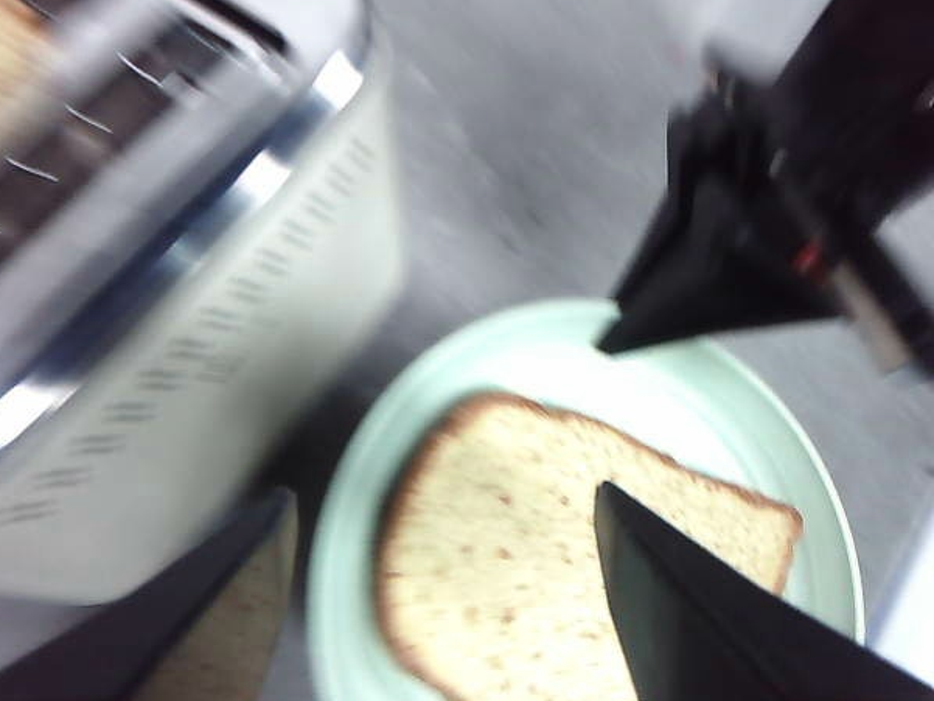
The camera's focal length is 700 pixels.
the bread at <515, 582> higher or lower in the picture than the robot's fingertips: lower
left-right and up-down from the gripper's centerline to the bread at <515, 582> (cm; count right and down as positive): (+2.1, +9.0)
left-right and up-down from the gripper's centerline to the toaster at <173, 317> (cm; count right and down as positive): (-8.4, -0.1)
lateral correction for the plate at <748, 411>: right
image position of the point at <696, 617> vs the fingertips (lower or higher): lower
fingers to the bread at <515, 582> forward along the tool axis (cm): 8.9
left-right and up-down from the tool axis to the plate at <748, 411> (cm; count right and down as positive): (+11.6, +5.4)
